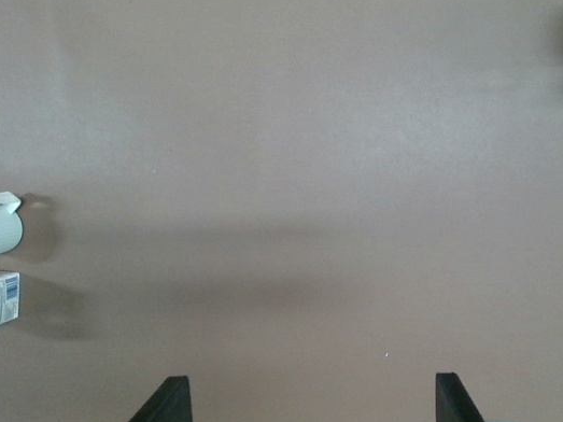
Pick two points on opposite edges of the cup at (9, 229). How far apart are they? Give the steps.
Real size ≈ 8.8 cm
Edges: (9, 192), (9, 251)
Size in pixels = 251 - 192 = 59 px
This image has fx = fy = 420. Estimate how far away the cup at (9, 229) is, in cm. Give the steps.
Distance from the camera = focal length · real size / size in pixels = 420 · 8.8 / 59 = 62.6 cm
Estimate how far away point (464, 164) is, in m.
0.601
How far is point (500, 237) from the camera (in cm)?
61.6
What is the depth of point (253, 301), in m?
0.635
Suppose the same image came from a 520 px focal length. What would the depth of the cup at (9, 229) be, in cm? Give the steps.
Distance from the camera = focal length · real size / size in pixels = 520 · 8.8 / 59 = 77.6 cm
